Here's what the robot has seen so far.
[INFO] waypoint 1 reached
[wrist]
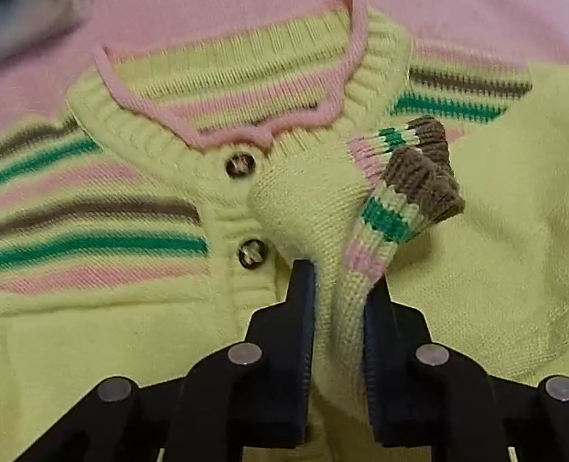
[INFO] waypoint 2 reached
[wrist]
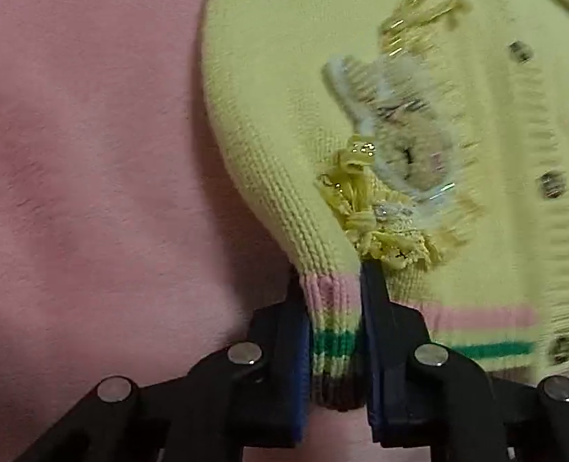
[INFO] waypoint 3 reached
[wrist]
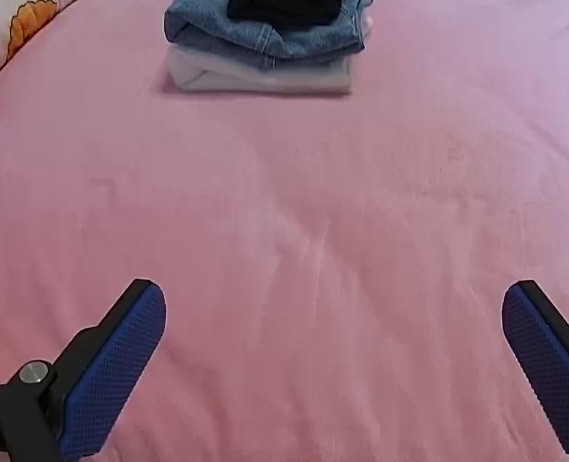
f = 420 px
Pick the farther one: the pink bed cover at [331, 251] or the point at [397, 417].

the pink bed cover at [331, 251]

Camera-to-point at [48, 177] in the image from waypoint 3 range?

46.0 cm

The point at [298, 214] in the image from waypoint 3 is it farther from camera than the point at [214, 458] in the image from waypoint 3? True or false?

true

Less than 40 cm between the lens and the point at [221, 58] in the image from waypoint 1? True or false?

true

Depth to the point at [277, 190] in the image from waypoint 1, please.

12.0 cm

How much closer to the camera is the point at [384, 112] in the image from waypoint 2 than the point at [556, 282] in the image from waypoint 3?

21.6 cm

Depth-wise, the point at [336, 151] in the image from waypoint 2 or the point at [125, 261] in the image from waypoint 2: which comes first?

the point at [125, 261] in the image from waypoint 2

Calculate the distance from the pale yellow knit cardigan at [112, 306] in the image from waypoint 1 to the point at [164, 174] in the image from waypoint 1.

6.3 cm

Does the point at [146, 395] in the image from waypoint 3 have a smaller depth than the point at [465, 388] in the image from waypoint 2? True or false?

false

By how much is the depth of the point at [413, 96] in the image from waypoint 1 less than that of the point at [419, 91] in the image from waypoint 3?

34.6 cm

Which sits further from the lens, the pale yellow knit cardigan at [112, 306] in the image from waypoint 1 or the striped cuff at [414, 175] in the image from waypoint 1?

the pale yellow knit cardigan

